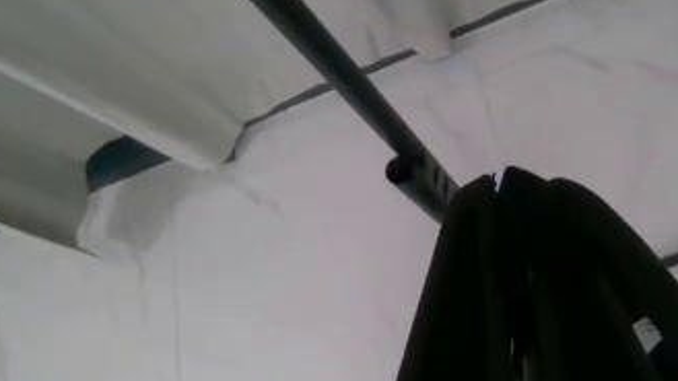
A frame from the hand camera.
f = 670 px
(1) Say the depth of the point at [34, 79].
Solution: approx. 124 centimetres
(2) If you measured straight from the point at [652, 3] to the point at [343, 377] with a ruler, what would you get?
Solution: approx. 94 centimetres
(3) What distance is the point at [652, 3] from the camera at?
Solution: approx. 124 centimetres
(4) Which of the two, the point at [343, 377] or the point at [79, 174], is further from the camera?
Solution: the point at [79, 174]
